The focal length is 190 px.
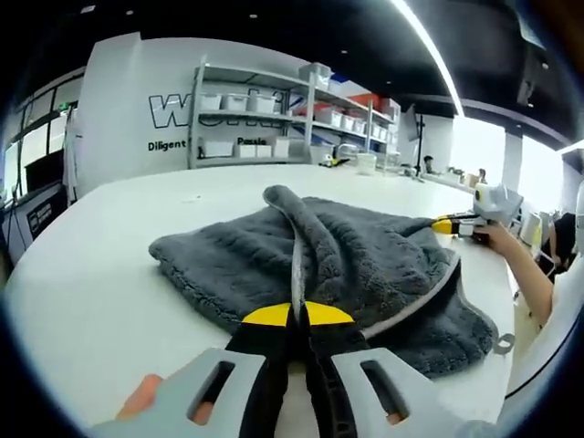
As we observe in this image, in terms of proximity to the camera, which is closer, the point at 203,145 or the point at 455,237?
the point at 455,237

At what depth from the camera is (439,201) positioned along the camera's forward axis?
619 mm

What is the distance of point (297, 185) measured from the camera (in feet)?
1.970

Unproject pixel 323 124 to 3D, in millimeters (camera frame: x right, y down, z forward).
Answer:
(407, -1396, 2621)

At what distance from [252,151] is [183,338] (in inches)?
98.11

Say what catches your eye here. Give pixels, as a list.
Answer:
- shelving (274, 114)
- table (91, 301)
- pinched towel (347, 255)

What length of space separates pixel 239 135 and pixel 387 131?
10.740 feet

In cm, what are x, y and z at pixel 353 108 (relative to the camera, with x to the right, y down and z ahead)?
(111.8, -214.5, 320.8)

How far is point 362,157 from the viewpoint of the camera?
1048mm

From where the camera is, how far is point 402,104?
440.6 centimetres

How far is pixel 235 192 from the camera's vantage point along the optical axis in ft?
1.563

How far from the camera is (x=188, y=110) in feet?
6.368

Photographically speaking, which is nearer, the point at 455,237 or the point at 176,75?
the point at 455,237

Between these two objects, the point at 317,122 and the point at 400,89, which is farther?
the point at 400,89

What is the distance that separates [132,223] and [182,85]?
2573 millimetres

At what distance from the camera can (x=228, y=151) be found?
2.208m

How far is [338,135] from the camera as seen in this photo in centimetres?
356.5

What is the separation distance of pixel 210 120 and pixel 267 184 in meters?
2.246
